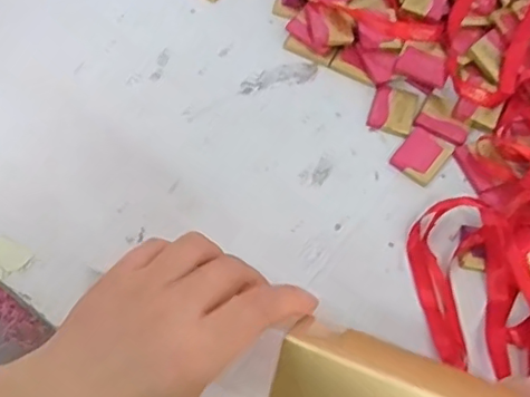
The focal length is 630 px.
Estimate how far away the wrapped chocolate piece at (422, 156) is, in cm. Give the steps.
Edge pixels: (435, 135), (406, 176)
Real size ≈ 3.7 cm
Apparent size = sqrt((435 - 406)^2 + (176 - 135)^2) = 50 px
Depth = focal length * real size / apparent size = 630 * 3.7 / 50 = 46.6 cm
